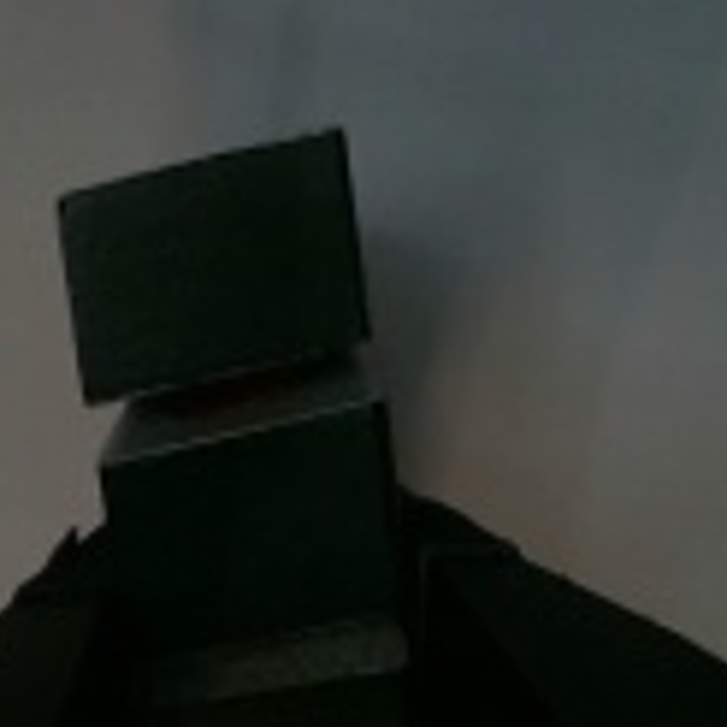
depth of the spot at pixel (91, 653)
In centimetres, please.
9.4cm.
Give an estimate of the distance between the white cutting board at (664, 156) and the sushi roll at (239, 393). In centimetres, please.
9.5cm.
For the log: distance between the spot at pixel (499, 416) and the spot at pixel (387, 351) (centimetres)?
2.4cm.
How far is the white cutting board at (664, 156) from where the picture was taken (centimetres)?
17.6cm.
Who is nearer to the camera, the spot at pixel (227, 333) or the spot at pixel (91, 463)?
The spot at pixel (227, 333).
